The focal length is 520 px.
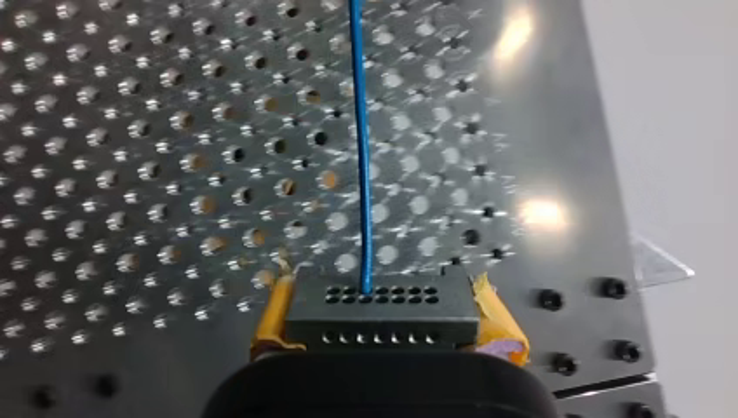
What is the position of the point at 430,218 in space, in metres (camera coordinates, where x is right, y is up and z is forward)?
(0.028, 0.002, 0.245)

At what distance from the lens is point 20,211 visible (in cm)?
24.6

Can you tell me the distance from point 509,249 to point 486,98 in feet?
0.233

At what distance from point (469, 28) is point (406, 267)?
11.4 centimetres

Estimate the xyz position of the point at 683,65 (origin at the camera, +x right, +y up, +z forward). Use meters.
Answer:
(0.152, 0.077, 0.256)

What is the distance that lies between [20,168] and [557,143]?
25.1 cm

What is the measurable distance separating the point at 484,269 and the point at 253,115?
0.425 feet

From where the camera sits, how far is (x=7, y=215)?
246mm

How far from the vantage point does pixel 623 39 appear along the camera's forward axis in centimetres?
25.4

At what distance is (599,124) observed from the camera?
0.243 meters

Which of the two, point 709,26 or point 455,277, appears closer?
point 455,277

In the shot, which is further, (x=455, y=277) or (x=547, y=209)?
(x=547, y=209)

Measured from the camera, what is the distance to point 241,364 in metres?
0.248

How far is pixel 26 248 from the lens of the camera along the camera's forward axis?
247 millimetres

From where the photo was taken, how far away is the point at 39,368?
9.79 inches

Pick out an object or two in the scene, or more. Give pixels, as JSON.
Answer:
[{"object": "cable", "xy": [362, 148]}]

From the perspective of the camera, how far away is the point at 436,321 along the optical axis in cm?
10.9
